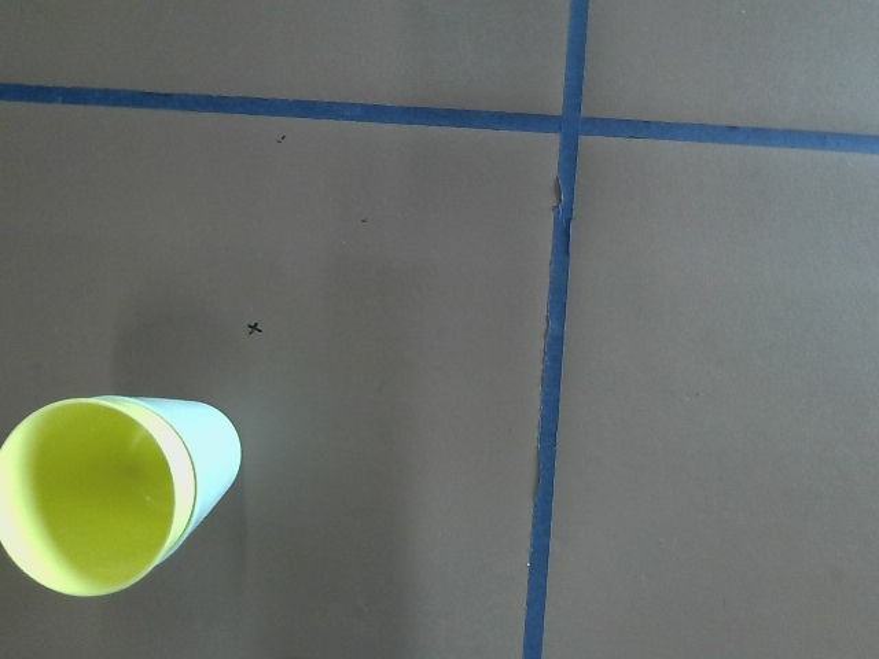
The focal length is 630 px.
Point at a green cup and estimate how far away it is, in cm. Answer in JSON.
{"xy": [111, 477], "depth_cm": 32.6}
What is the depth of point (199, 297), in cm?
35.2
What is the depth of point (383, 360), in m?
0.349
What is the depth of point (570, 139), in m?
0.350
